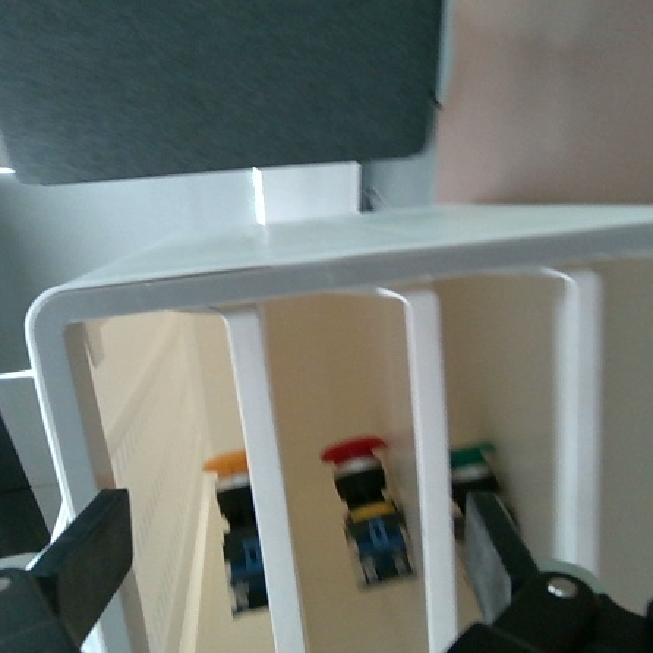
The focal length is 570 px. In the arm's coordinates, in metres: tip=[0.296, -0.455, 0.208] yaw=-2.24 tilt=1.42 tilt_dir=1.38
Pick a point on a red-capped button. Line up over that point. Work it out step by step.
Red-capped button: at (360, 447)
Going straight down, the gripper lands: right of the picture
Offset right in the picture ~ -0.122 m
Offset up in the picture ~ -0.102 m
Picture right, in the arm's axes = (cos(yaw), sin(yaw)) = (cos(-2.24), sin(-2.24)) = (-0.620, -0.784)
Picture up, in the arm's axes = (-sin(yaw), cos(yaw)) = (0.784, -0.620)
Move = offset right * picture right + offset up * picture up = -0.122 * (-0.620, -0.784) + (-0.102) * (0.784, -0.620) = (-0.004, 0.159) m
New position = tip + move = (0.296, -0.455) + (-0.004, 0.159) = (0.292, -0.296) m
Length of the move = sqrt((-0.004)**2 + 0.159**2) = 0.159 m
Lined up to begin with (within 0.02 m)? 0.159 >= 0.02, so no
